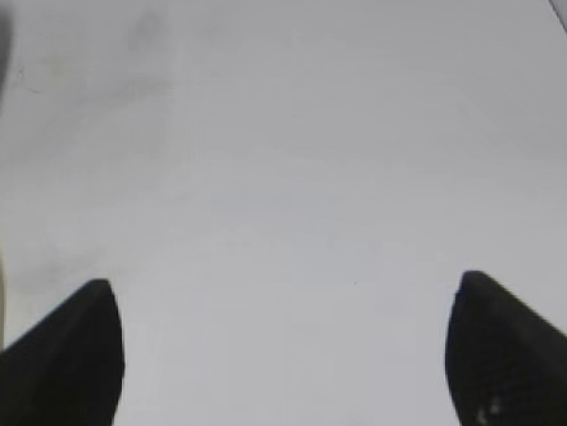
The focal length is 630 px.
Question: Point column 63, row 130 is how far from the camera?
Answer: Approx. 44.6 cm

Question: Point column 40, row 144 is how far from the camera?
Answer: Approx. 43.9 cm

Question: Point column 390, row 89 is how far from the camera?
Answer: Approx. 46.4 cm

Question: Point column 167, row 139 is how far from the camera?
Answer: Approx. 43.9 cm

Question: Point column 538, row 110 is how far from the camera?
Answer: Approx. 44.7 cm

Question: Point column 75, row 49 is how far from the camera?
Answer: Approx. 49.6 cm

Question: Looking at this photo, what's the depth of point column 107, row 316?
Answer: Approx. 11.1 cm

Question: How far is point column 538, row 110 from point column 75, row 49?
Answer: Approx. 35.3 cm

